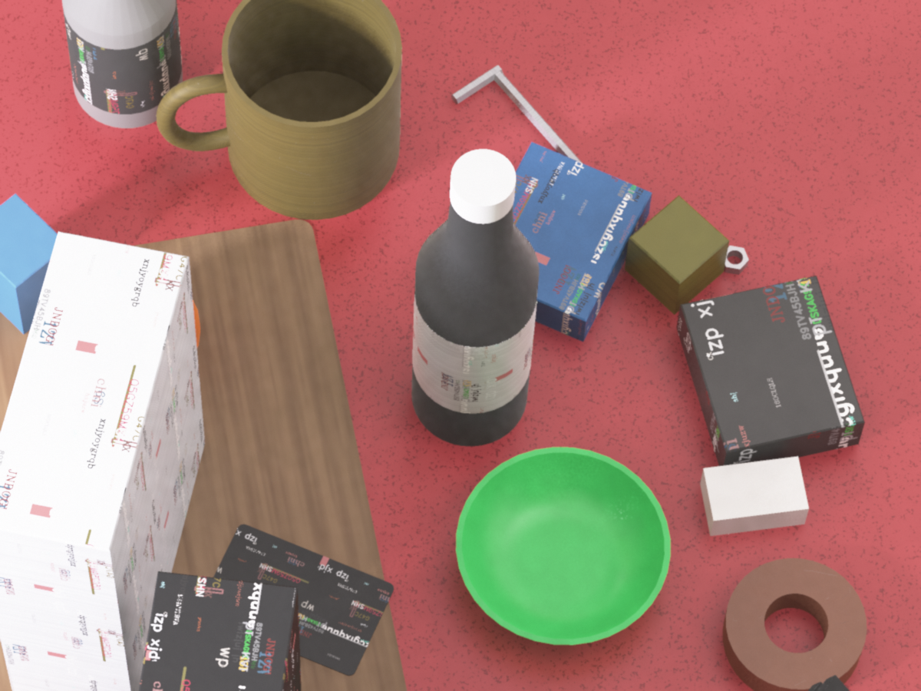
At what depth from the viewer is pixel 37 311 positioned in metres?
1.701

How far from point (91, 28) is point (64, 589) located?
1.107ft

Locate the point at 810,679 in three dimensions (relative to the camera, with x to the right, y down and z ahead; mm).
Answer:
(173, 165, 1833)

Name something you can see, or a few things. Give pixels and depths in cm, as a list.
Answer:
- bowl (562,546): 187.7 cm
- nut (739,254): 195.4 cm

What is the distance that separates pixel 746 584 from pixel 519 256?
0.710 feet

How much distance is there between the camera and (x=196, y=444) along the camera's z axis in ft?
6.136

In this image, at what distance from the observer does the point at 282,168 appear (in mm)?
1917

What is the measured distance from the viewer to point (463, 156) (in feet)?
5.630

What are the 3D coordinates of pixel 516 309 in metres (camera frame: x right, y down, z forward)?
(0.027, -0.017, 1.783)

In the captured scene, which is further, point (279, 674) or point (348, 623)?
point (348, 623)

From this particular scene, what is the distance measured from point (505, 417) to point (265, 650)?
0.857 ft

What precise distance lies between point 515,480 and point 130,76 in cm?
29.5

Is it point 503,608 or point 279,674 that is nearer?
point 279,674

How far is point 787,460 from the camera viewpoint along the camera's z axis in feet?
6.184

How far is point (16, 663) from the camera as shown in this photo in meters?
1.802

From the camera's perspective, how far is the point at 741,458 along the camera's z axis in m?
1.889

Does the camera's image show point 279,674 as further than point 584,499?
No

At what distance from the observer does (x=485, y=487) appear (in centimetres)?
186.6
